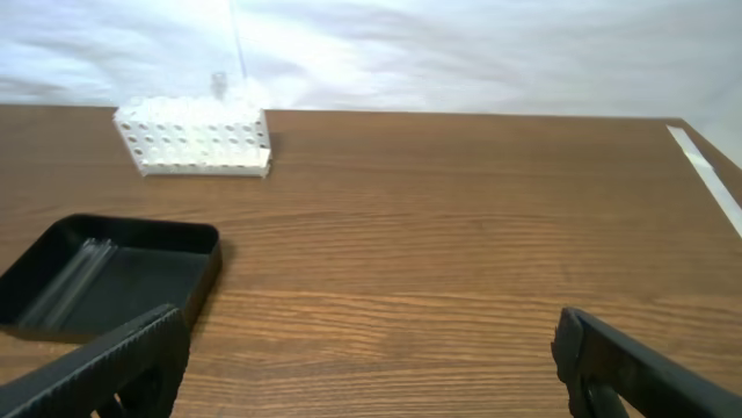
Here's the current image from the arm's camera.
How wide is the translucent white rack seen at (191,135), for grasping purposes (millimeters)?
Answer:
Around 102 mm.
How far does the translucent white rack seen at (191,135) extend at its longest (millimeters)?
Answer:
Around 186 mm.
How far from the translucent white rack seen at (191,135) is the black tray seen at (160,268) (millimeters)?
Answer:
Around 179 mm.
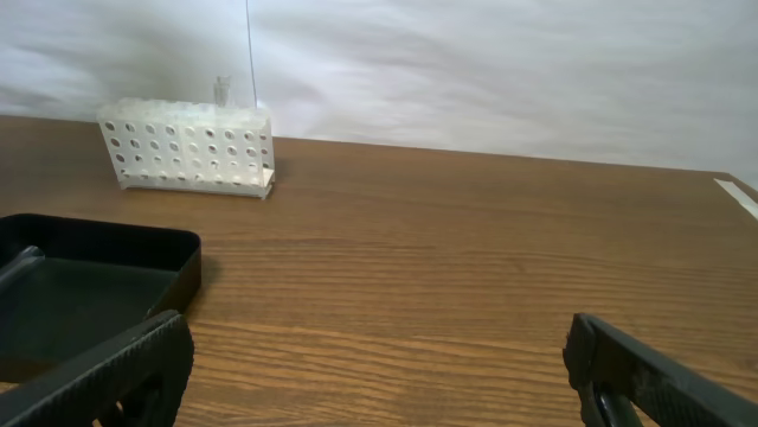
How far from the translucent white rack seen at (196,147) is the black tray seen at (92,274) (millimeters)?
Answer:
Around 170 mm.
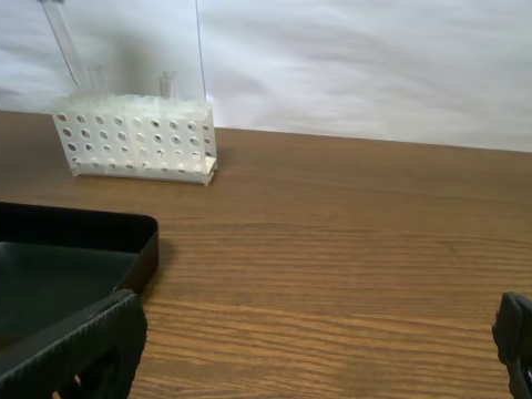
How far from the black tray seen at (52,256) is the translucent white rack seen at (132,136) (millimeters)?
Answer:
Around 168 mm.
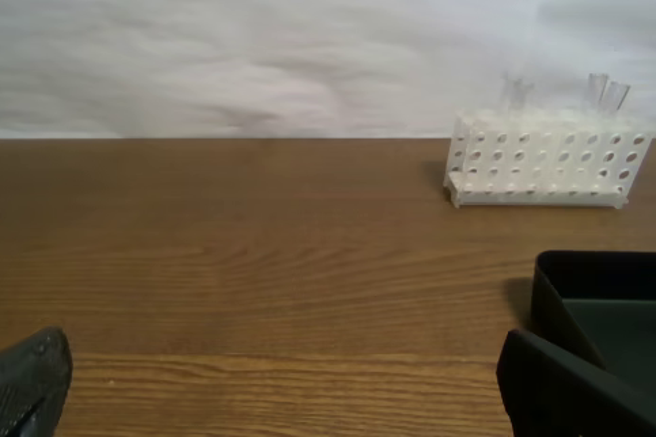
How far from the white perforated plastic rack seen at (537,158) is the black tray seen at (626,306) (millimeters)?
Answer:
Around 160 mm.
